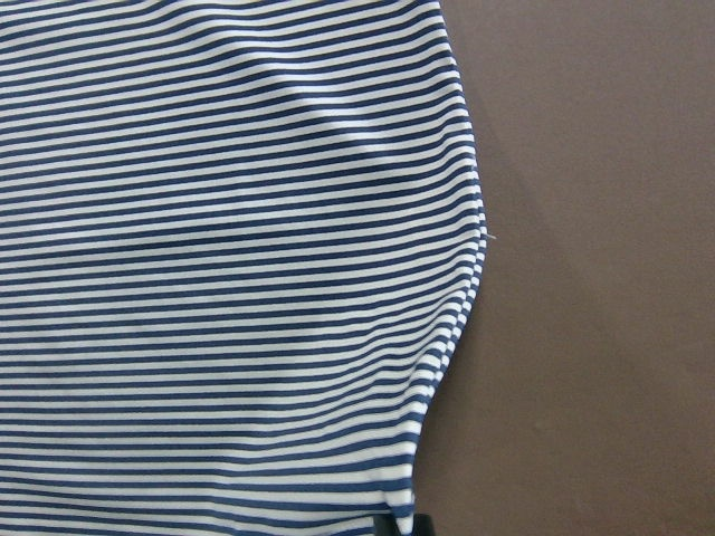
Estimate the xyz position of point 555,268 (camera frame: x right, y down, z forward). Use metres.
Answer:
(0.086, 0.001, 0.227)

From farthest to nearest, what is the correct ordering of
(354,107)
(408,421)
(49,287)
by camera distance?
1. (49,287)
2. (354,107)
3. (408,421)

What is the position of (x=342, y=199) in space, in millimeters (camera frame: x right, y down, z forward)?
(-8, -31, 241)

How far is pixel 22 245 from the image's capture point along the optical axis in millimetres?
269

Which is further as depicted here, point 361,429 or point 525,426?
point 525,426

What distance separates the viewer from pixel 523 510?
227 millimetres

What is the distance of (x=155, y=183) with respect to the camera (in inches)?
10.15

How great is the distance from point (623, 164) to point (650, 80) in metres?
0.038

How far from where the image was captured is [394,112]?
0.795 ft

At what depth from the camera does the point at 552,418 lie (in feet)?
0.741

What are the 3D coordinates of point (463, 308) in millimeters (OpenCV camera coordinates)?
(43, 18, 214)

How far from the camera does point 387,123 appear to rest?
0.793 feet

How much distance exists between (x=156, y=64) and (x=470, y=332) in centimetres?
20.3

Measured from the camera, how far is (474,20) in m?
0.235

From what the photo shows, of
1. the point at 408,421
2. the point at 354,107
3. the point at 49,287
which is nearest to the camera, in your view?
the point at 408,421

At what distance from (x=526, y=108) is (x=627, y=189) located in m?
0.056

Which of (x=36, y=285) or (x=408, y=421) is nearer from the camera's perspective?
(x=408, y=421)

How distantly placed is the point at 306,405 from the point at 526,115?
0.528ft

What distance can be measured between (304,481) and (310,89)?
17.3cm

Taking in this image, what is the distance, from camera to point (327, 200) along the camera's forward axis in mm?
242

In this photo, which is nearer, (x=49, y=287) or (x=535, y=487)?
(x=535, y=487)

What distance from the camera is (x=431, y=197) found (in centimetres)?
23.6

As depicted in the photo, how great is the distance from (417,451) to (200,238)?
144mm
